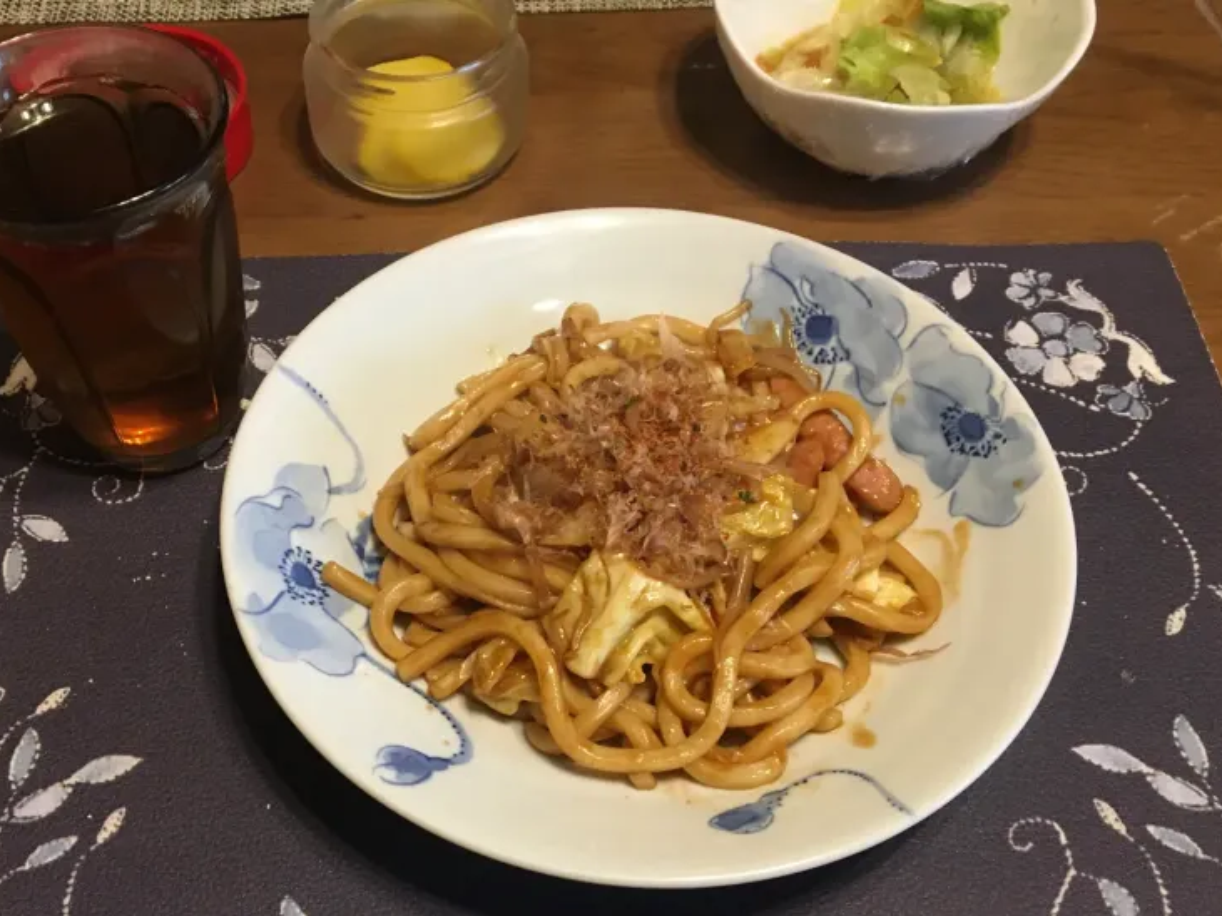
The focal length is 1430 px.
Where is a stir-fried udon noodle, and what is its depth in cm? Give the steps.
Position in the image: (646, 550)
Opposite edges: (330, 565), (931, 575)
Span in pixels = sqrt((931 - 330)**2 + (575 - 565)**2) = 601 px
Actual span ~ 17.1 cm
Depth = focal length * actual span / span in pixels = 1430 * 17.1 / 601 = 40.7 cm
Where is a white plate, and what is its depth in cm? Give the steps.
Position in the image: (482, 751)
Opposite edges: (228, 490), (1070, 604)
Span in pixels = sqrt((1070 - 228)**2 + (604 - 490)**2) = 850 px
Actual span ~ 23.2 cm
Depth = focal length * actual span / span in pixels = 1430 * 23.2 / 850 = 39.0 cm
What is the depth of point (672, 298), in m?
0.463
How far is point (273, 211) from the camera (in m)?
0.546
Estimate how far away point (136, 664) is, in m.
0.413
